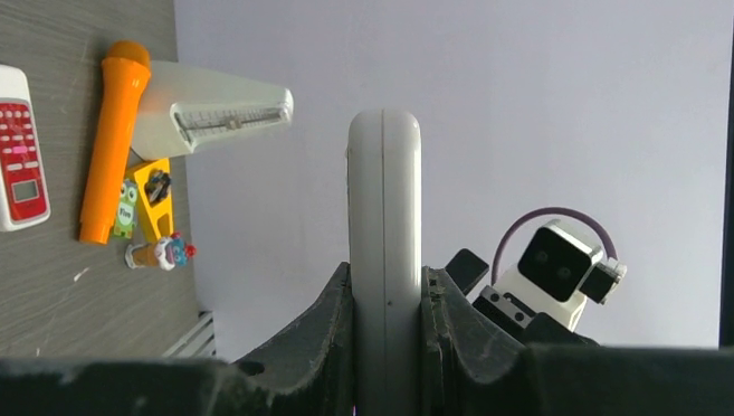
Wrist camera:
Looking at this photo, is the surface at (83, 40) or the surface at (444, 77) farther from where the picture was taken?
the surface at (444, 77)

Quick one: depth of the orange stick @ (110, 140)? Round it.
54 cm

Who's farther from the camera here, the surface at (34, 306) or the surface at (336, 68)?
the surface at (336, 68)

